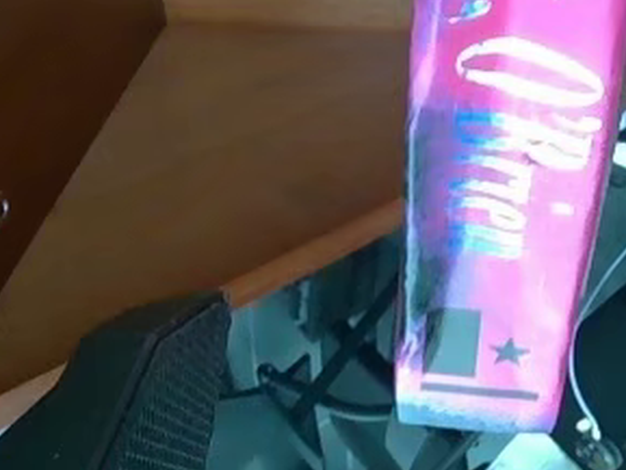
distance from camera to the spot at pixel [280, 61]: 28.1 centimetres
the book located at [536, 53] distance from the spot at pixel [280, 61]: 17.8 centimetres
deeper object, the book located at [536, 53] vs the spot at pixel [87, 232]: The spot at pixel [87, 232]
